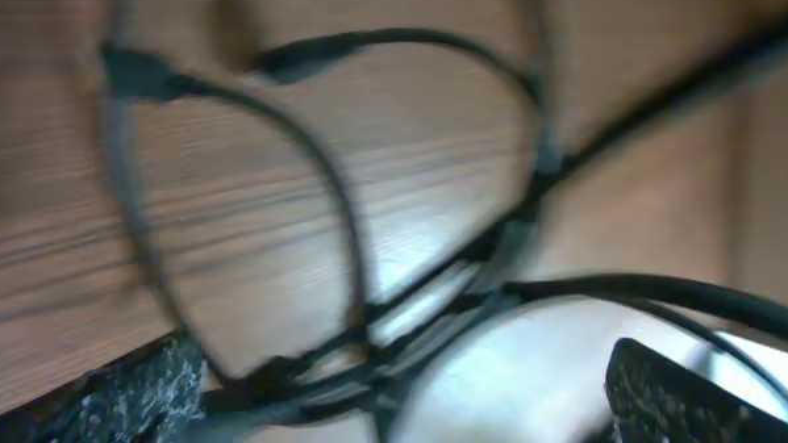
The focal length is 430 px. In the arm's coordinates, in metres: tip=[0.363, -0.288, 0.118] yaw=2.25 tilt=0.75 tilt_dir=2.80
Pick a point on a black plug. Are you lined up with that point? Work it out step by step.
Black plug: at (299, 59)
Spot straight below the gripper: (235, 258)
Gap right in the picture ≈ 0.030 m
Gap up in the picture ≈ 0.093 m
Picture right, in the arm's axes = (cos(yaw), sin(yaw)) = (cos(2.25), sin(2.25)) = (-0.628, 0.778)
Picture up, in the arm's axes = (-sin(yaw), cos(yaw)) = (-0.778, -0.628)
Move = gap right × picture right + gap up × picture up = 0.030 × (-0.628, 0.778) + 0.093 × (-0.778, -0.628) = (-0.091, -0.035) m
Goal = tip + move = (0.363, -0.288) + (-0.091, -0.035) = (0.272, -0.323) m
Length of the move = √((-0.091)² + (-0.035)²) = 0.097 m
Lined up (within 0.02 m)? 0.097 ≥ 0.02, so no
